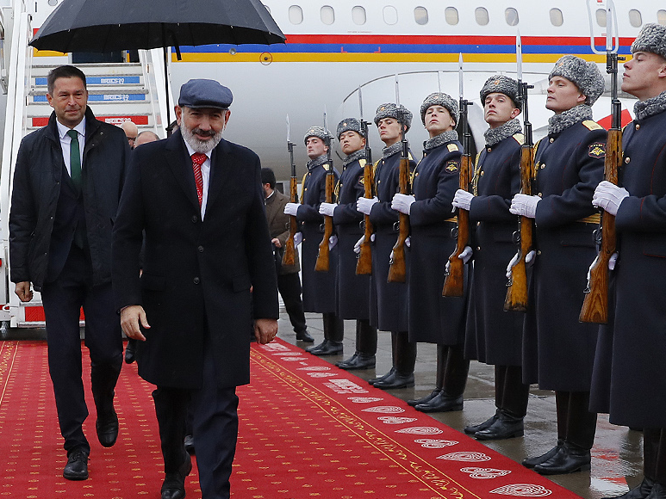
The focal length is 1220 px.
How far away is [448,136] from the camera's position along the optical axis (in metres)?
7.00

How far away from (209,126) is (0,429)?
272 centimetres

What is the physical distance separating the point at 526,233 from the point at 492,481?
1.11 metres

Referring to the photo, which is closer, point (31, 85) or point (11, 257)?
point (11, 257)

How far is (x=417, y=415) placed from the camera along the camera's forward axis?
21.9 ft

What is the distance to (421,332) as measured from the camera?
713 cm

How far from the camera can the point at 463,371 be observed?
682 centimetres

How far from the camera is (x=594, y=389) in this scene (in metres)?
4.67

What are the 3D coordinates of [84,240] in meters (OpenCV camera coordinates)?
(-1.10, -0.04, 5.42)

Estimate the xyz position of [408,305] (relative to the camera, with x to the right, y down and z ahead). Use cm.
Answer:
(44, 33, 714)

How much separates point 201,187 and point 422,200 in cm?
269

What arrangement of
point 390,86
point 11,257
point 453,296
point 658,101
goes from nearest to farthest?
point 658,101 → point 11,257 → point 453,296 → point 390,86

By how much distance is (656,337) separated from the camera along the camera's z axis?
4428 millimetres

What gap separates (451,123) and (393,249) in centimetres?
90

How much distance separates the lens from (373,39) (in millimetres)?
13538

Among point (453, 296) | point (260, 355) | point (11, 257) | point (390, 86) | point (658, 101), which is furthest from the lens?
point (390, 86)

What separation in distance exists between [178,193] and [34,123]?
6457mm

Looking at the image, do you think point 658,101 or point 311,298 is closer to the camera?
point 658,101

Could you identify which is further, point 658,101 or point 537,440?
point 537,440

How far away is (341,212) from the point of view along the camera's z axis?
8599 mm

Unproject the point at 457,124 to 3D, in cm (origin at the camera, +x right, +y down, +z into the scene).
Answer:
(82, -83, 798)

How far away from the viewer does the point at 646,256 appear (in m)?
4.50

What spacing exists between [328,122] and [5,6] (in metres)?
3.74
